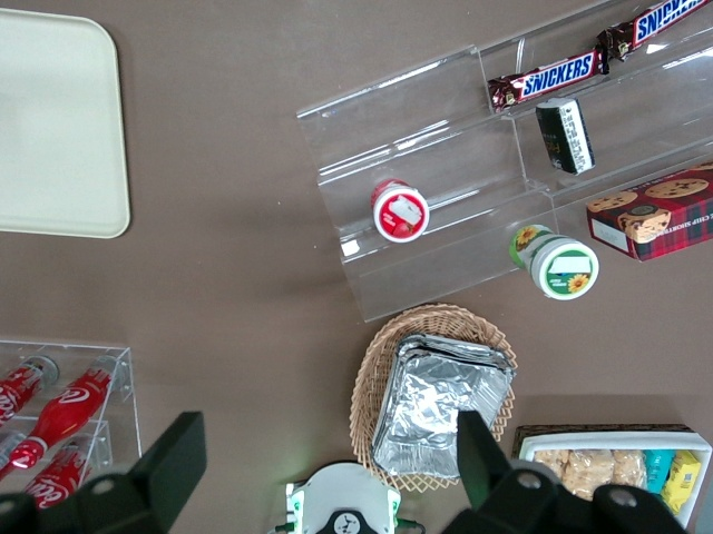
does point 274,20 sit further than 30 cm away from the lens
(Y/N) Y
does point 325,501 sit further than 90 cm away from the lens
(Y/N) N
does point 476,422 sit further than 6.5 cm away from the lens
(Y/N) Y
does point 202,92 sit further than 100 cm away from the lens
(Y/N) N
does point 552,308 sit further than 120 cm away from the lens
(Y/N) N
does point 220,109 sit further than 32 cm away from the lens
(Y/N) Y
